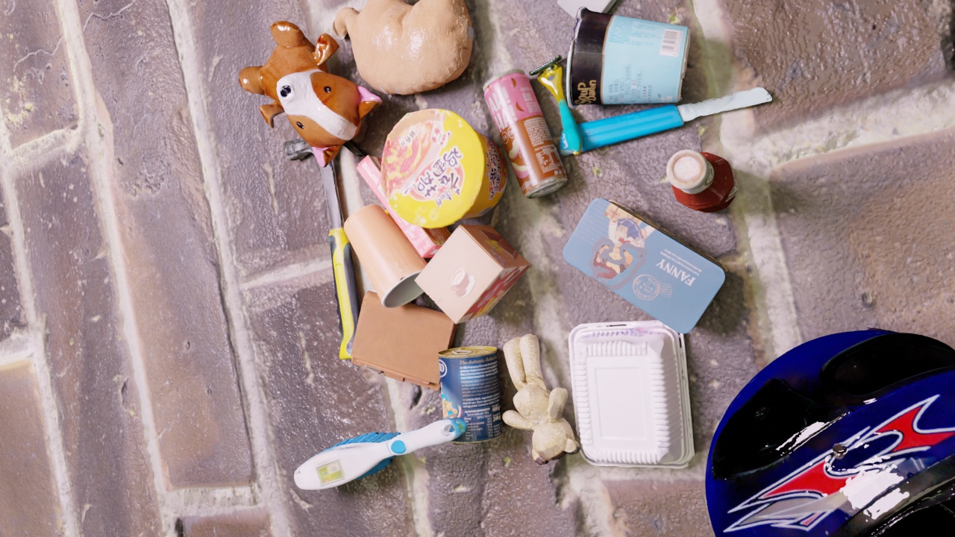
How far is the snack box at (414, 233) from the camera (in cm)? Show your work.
Edge pixels: (357, 164), (439, 248)
Real size: about 15.2 cm
Size in pixels = sqrt((439 - 357)^2 + (248 - 164)^2) = 117 px
Focal length: about 680 px
Distance from the camera = focal length * real size / size in pixels = 680 * 15.2 / 117 = 88.3 cm
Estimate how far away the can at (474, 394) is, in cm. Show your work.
Edge pixels: (467, 347), (473, 442)
Real size: about 12.1 cm
Size in pixels = sqrt((473 - 467)^2 + (442 - 347)^2) = 95 px
Distance from the camera = focal length * real size / size in pixels = 680 * 12.1 / 95 = 86.6 cm
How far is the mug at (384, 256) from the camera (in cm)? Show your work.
Edge pixels: (362, 208), (413, 300)
Real size: about 13.7 cm
Size in pixels = sqrt((413 - 362)^2 + (300 - 208)^2) = 105 px
Distance from the camera = focal length * real size / size in pixels = 680 * 13.7 / 105 = 88.7 cm
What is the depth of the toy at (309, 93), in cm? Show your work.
Edge pixels: (271, 25), (376, 107)
Real size: about 17.5 cm
Size in pixels = sqrt((376 - 271)^2 + (107 - 25)^2) = 133 px
Distance from the camera = focal length * real size / size in pixels = 680 * 17.5 / 133 = 89.5 cm
